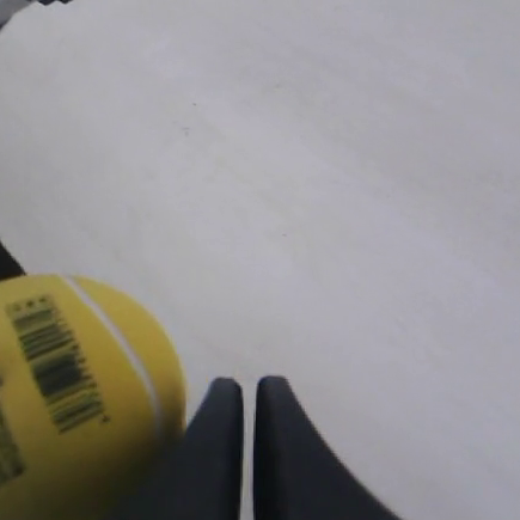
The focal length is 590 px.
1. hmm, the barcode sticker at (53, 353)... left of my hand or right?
Pretty sure it's left.
